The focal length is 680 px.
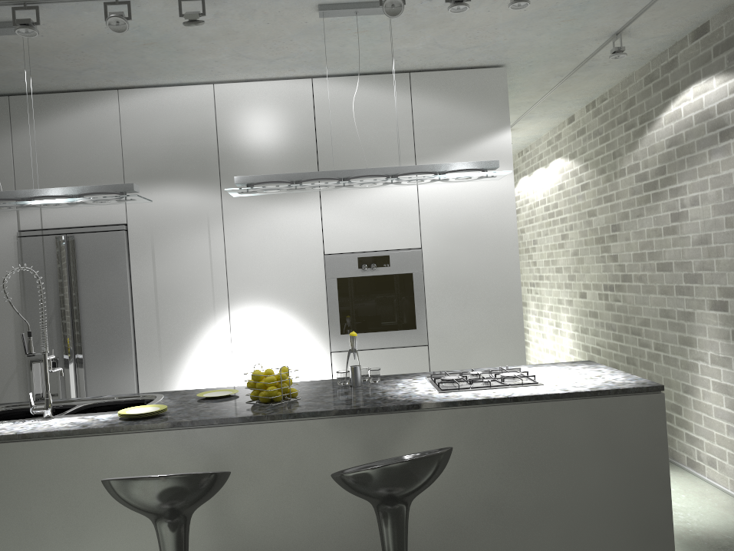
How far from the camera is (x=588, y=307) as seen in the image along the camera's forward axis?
6650 mm

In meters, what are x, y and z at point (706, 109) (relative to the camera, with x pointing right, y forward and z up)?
(2.16, 4.34, 1.06)

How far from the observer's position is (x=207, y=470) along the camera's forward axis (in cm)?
294

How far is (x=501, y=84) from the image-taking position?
4908mm

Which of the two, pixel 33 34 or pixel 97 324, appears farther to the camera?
pixel 97 324

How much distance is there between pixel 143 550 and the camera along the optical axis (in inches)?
115

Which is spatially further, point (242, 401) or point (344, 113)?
point (344, 113)

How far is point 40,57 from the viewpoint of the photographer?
410 cm

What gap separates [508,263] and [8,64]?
11.6 ft

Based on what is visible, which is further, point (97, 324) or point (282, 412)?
point (97, 324)

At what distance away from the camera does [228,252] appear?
4829 mm

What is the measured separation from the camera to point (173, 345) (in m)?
4.81

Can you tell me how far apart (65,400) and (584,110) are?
5.10 m

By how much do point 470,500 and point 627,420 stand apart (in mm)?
779

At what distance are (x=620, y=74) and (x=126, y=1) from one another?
379cm

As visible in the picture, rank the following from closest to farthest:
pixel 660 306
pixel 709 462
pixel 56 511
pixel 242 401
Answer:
pixel 56 511
pixel 242 401
pixel 709 462
pixel 660 306

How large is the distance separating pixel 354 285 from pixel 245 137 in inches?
51.6

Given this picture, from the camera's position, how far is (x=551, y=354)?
7.97 metres

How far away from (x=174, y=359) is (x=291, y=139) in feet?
5.80

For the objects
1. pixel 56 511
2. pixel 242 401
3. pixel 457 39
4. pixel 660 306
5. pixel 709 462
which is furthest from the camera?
pixel 660 306

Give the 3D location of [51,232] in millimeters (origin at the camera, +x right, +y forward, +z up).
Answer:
(-2206, 4737, 297)

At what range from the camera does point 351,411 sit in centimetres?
296

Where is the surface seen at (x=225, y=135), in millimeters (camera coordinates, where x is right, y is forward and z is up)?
(-1003, 4829, 994)
